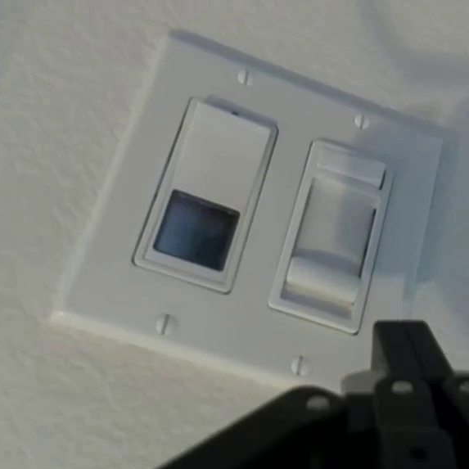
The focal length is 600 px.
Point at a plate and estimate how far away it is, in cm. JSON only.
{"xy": [283, 180], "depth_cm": 21.5}
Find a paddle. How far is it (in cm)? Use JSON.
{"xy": [222, 155], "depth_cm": 21.2}
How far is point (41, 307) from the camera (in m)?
0.188
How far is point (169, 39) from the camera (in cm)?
22.3
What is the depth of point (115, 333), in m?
0.190
